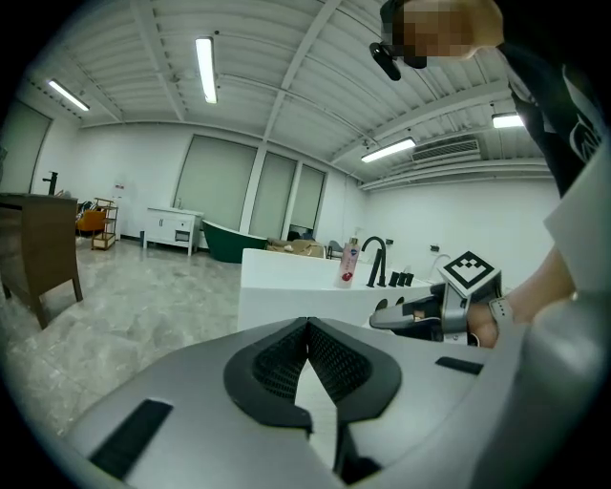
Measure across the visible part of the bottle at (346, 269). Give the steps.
Actual span ≈ 21.3 cm
Endpoints: (342, 288), (355, 237)
Span in pixels = √((355 - 342)² + (288 - 237)²) = 53 px
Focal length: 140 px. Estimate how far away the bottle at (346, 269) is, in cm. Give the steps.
Depth = focal length × actual span / span in pixels = 140 × 21.3 / 53 = 56.3 cm
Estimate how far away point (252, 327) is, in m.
0.428
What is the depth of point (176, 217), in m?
2.052
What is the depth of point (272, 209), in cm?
338.5
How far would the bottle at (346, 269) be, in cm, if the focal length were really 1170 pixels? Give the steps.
Depth = focal length × actual span / span in pixels = 1170 × 21.3 / 53 = 470.2 cm
